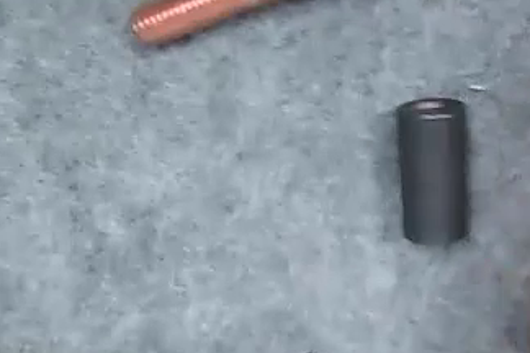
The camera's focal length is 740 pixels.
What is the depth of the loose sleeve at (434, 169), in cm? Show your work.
True span ≈ 3.8 cm
Endpoints: (430, 98), (440, 246)
Apparent span = sqrt((440 - 430)^2 + (246 - 98)^2) = 148 px
Depth = focal length * true span / apparent span = 740 * 3.8 / 148 = 19.0 cm
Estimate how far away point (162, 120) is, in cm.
18.6
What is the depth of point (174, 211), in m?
0.197
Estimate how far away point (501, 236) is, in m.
0.211
